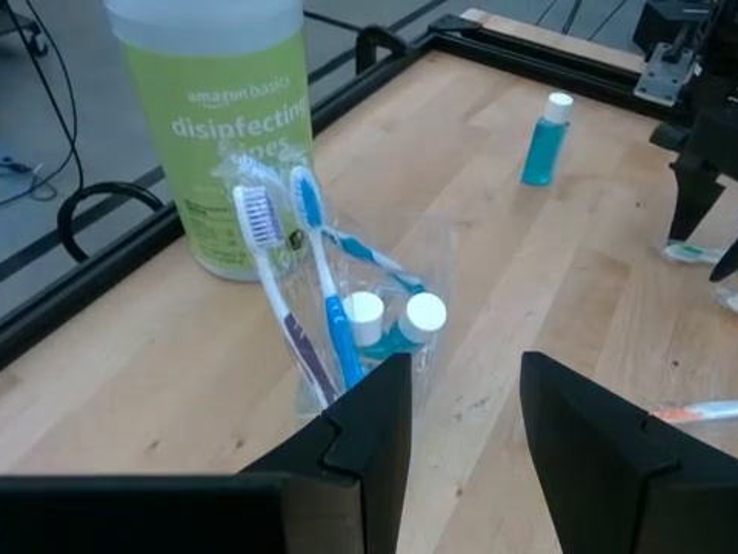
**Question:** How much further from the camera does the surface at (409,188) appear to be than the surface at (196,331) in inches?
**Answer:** 4.5 inches.

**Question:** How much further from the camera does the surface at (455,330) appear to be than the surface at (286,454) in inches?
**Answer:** 12.2 inches.

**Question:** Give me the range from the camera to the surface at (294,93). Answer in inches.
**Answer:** 12.4 inches.

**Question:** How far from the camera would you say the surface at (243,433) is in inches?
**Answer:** 12.7 inches.

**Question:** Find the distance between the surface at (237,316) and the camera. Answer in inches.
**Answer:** 15.1 inches.

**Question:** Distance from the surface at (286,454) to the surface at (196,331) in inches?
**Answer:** 13.1 inches.

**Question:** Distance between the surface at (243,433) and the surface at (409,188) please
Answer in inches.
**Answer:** 10.9 inches.

